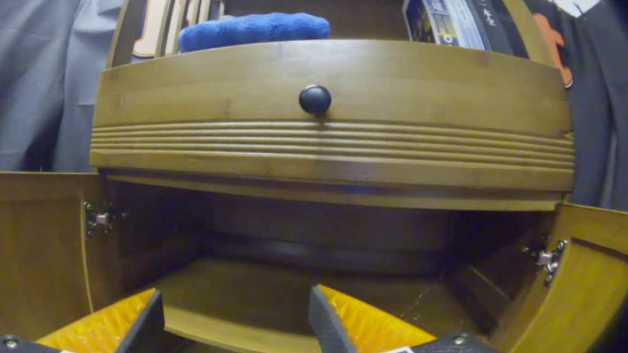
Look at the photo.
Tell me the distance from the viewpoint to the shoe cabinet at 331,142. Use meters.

The camera is 0.230 meters from the shoe cabinet at 331,142.

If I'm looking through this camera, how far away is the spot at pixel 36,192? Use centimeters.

Depth: 19.0 centimeters.

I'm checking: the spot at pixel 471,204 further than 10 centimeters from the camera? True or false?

True

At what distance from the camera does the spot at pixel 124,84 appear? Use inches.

Looks like 10.0 inches.

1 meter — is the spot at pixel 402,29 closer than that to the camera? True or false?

True

